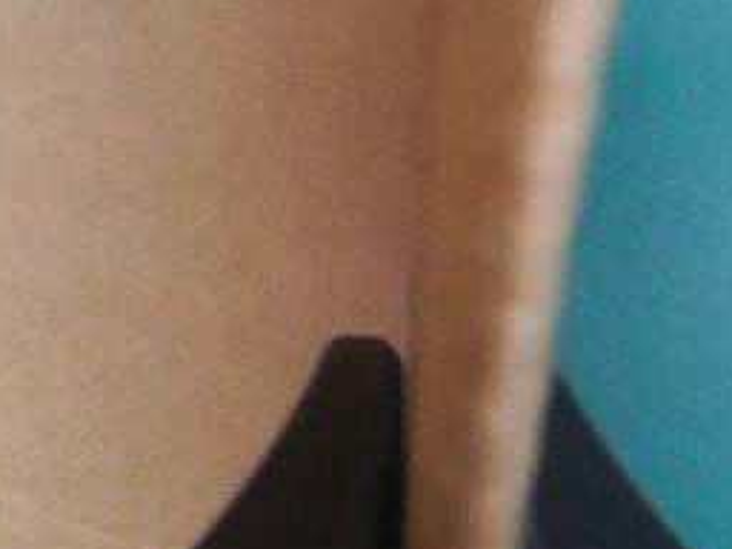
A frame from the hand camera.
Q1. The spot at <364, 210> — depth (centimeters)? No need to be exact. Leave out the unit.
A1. 17

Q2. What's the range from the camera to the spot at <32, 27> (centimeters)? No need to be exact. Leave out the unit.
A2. 17

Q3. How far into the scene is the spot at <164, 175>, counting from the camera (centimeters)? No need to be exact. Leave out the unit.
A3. 17

